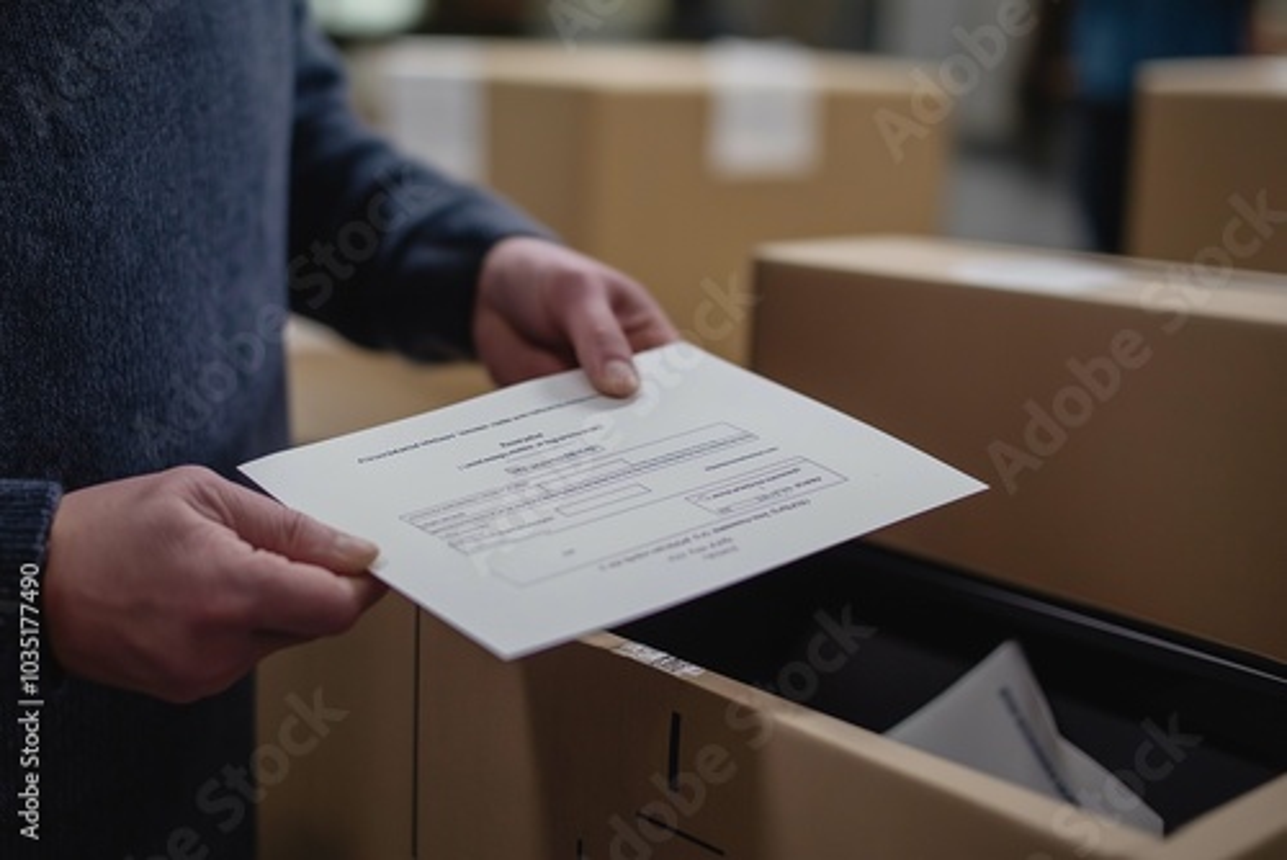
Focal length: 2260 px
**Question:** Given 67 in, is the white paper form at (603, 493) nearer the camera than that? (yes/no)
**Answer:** Yes

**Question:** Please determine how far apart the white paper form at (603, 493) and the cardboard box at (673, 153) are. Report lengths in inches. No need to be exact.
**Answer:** approx 30 in

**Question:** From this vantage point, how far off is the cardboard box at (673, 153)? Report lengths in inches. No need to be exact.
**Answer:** It's about 62 in away.

